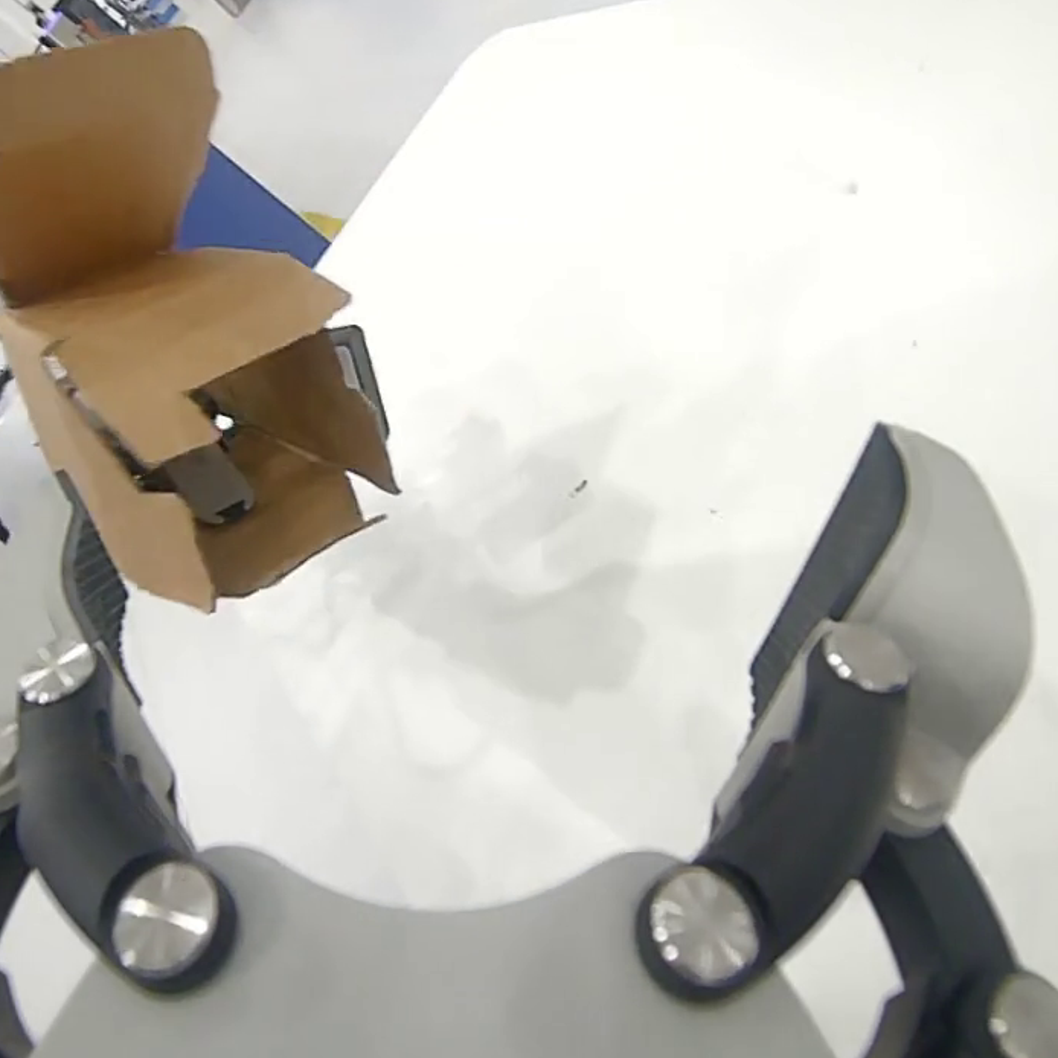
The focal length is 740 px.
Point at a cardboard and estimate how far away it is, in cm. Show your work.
Position in the image: (83, 145)
Opposite edges: (73, 49), (273, 581)
Span in the image = √((273 - 73)² + (581 - 49)²) = 568 px
Physical span ≈ 16.8 cm
Depth = focal length · physical span / span in the image = 740 · 16.8 / 568 = 21.9 cm
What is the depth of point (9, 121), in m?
0.190
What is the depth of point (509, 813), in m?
0.326
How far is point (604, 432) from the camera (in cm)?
40.3
